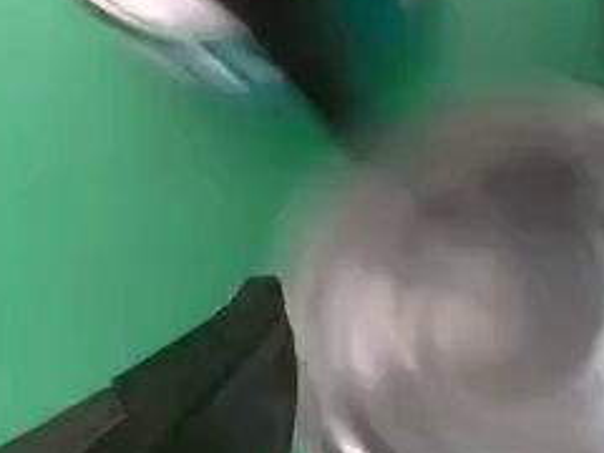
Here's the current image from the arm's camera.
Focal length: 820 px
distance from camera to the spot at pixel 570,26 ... 17.2 cm
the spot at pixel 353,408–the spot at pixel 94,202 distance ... 9.7 cm
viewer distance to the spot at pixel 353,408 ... 14.0 cm
